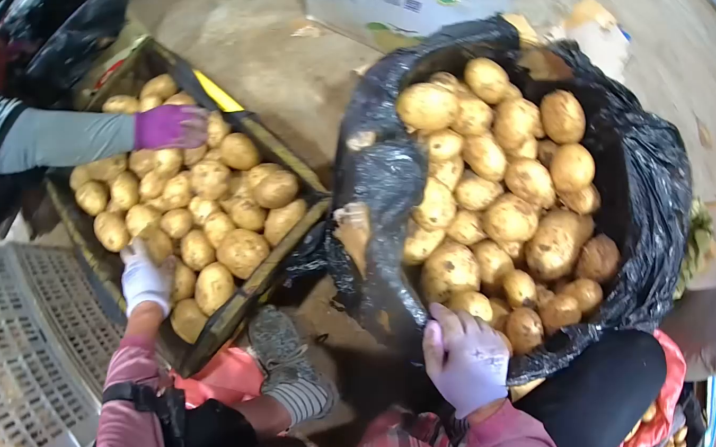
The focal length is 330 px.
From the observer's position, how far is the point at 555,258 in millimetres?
474

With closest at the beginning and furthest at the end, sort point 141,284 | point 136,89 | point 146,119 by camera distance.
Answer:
1. point 141,284
2. point 146,119
3. point 136,89

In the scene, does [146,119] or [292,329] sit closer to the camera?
[146,119]

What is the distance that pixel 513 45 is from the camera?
40.5cm

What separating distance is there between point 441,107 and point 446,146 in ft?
0.24

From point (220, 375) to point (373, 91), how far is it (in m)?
0.64

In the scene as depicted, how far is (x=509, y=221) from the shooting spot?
0.49m

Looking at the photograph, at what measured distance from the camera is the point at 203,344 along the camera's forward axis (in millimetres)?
456

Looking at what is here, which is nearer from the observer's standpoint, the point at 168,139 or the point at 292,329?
the point at 168,139

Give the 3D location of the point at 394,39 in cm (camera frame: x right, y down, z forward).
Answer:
(7.4, -42.2, 65.2)

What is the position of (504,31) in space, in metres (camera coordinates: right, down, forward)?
(0.199, -0.286, 0.374)

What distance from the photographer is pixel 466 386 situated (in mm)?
310

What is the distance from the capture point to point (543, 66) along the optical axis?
41.7 centimetres

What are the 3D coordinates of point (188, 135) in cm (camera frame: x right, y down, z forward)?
(-30.1, -16.7, 51.5)

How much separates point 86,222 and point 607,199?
0.99 m

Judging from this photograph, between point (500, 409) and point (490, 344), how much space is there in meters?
0.08

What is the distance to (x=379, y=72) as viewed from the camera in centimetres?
37.6

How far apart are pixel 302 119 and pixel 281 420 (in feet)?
2.06

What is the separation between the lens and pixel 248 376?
62.6 cm

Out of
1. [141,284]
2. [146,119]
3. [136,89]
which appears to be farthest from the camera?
[136,89]

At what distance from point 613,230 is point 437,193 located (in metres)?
0.31

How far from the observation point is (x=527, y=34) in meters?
0.38
